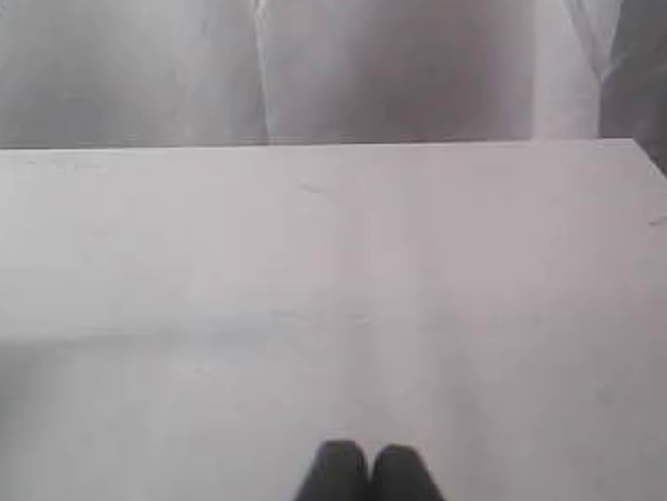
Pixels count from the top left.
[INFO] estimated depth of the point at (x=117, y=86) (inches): 33
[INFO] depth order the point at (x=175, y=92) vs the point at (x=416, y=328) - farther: point at (x=175, y=92)
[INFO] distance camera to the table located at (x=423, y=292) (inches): 21
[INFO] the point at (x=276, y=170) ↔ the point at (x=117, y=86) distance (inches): 8
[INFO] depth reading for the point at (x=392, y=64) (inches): 32
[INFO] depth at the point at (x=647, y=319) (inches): 20
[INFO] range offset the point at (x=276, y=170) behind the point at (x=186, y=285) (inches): 6
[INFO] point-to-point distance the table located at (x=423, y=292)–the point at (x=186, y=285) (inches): 6
